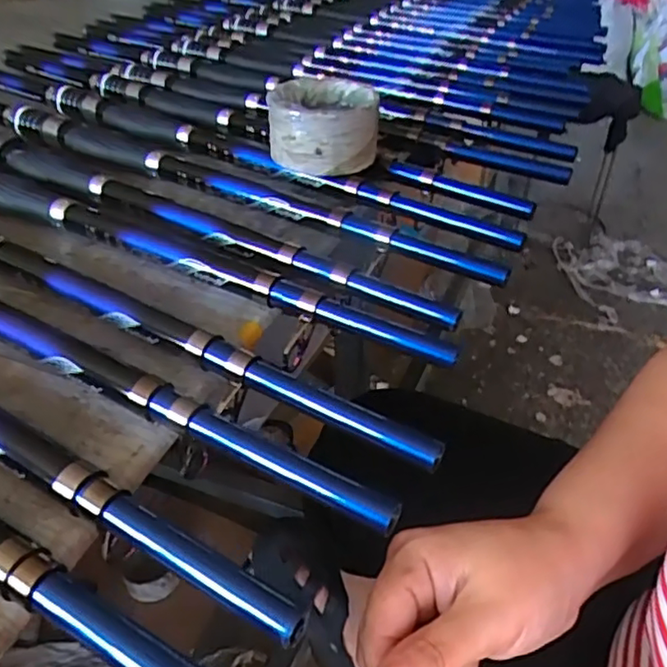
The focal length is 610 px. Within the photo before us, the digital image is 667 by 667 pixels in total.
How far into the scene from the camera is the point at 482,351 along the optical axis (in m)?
1.562

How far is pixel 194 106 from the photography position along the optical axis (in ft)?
1.915

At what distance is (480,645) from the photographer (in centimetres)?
23.6

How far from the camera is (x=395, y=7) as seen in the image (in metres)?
0.915

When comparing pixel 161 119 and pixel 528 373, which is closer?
pixel 161 119

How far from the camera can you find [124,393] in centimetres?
28.6

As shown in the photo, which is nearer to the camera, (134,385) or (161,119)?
(134,385)

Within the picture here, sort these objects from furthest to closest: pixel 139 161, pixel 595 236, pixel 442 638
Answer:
pixel 595 236 → pixel 139 161 → pixel 442 638

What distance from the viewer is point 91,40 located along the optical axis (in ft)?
2.442

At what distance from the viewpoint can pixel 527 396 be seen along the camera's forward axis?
4.646 feet

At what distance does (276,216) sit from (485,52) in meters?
0.479

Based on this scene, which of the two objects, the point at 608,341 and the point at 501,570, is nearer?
the point at 501,570

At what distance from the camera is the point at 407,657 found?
23.1cm

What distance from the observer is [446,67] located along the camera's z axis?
707mm

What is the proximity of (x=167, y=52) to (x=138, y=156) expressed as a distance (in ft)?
1.034

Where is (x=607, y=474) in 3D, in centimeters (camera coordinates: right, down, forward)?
(13.6, 7.0, 30.4)

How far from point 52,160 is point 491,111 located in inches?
15.90

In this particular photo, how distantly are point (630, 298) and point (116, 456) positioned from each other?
176.1 centimetres

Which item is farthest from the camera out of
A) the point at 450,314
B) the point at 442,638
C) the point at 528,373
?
the point at 528,373

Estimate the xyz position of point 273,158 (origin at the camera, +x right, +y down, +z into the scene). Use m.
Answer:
(-0.046, -0.135, 0.470)

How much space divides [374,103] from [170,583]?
72.7cm

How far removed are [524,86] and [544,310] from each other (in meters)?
1.100

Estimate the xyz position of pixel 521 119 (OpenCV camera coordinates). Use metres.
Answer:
(0.188, -0.215, 0.615)
